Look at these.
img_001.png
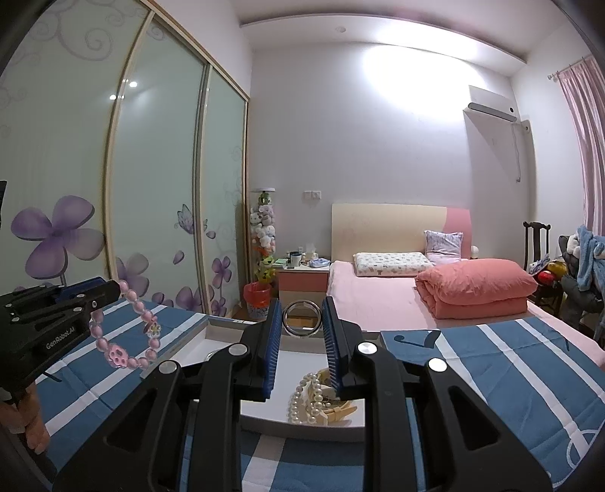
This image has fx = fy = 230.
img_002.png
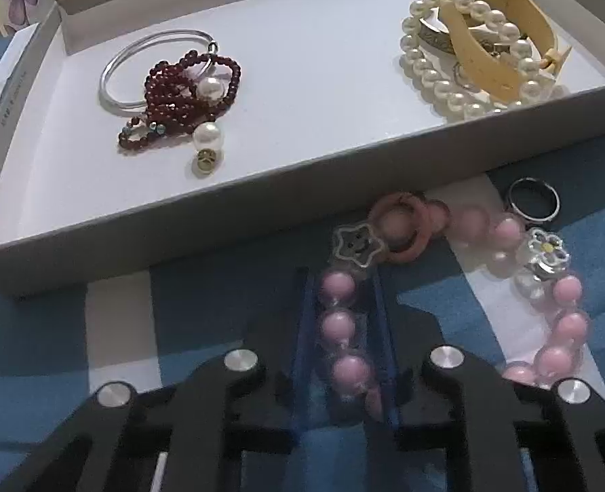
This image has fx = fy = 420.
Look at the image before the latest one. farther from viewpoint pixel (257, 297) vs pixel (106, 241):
Pixel (257, 297).
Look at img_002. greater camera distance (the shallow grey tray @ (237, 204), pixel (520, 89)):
Pixel (520, 89).
